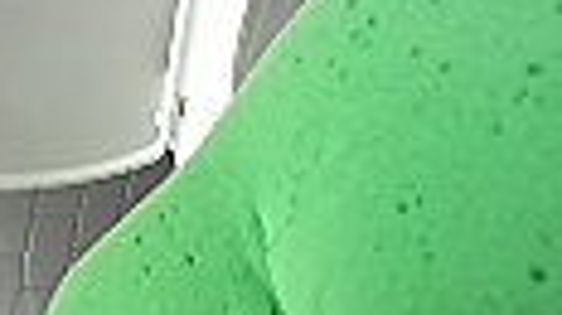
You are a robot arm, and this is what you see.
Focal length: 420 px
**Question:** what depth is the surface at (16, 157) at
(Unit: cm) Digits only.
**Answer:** 40.6

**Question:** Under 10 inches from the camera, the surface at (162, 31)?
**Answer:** no

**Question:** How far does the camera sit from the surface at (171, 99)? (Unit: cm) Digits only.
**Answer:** 45.7

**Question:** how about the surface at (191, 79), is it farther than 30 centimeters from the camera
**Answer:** yes

